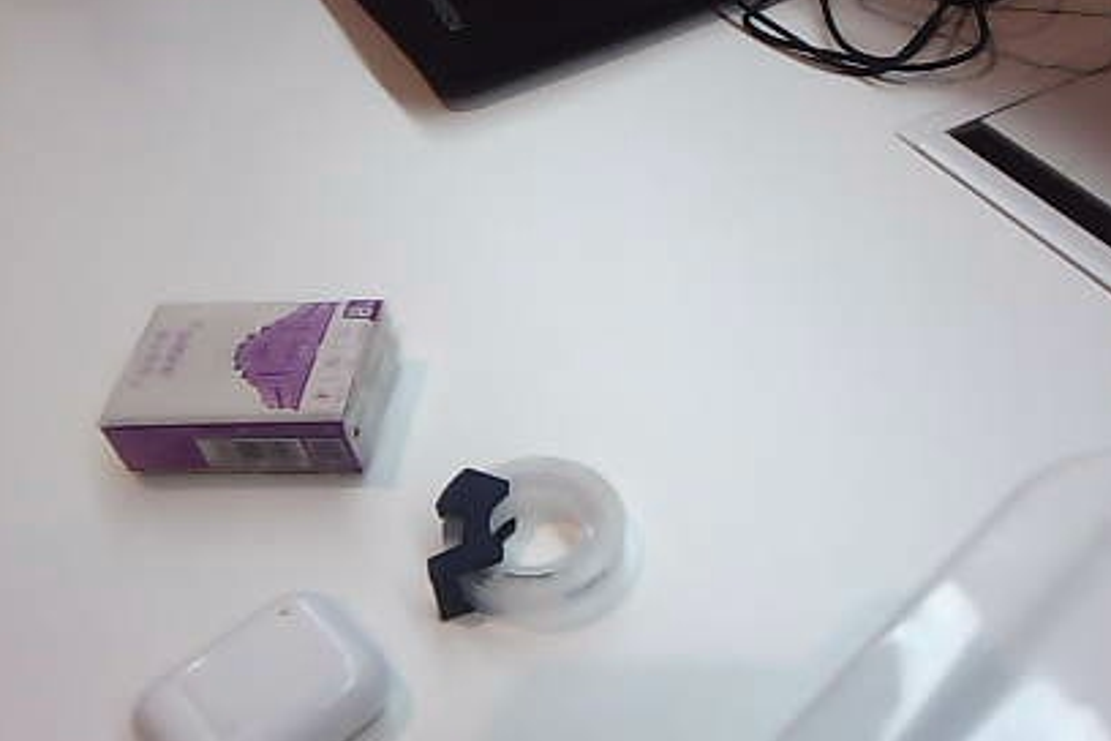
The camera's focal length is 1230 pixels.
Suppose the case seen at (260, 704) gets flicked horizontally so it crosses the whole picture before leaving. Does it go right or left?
Right.
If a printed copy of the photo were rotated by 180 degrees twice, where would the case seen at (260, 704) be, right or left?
Left.
